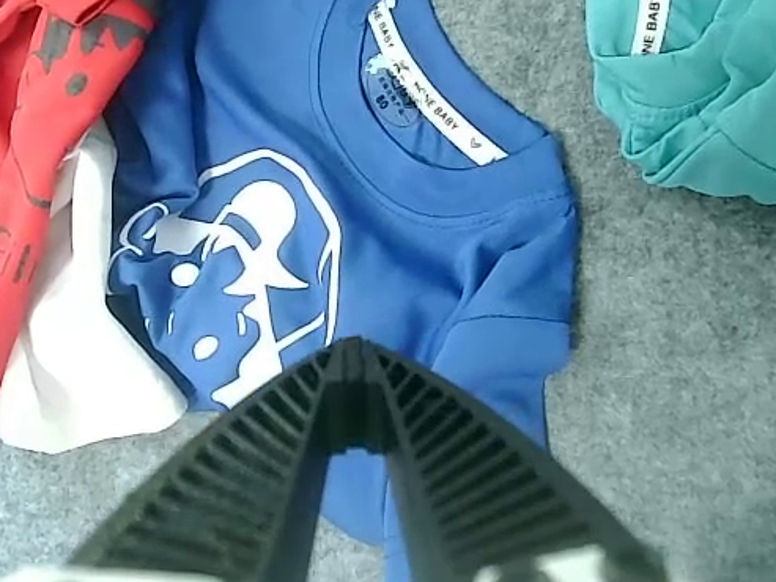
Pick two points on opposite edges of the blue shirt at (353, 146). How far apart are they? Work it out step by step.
Actual size ≈ 20.6 cm
Edge pixels: (108, 122), (562, 167)
Size in the image = sqrt((562 - 108)^2 + (167 - 122)^2) = 456 px
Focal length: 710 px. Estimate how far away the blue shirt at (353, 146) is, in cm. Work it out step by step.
Distance = focal length * actual size / size in the image = 710 * 20.6 / 456 = 32.1 cm
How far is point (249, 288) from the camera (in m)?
0.293
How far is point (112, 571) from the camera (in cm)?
7.7
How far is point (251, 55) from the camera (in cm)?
32.6
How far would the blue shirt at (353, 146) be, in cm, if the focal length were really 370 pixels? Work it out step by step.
Distance = focal length * actual size / size in the image = 370 * 20.6 / 456 = 16.7 cm
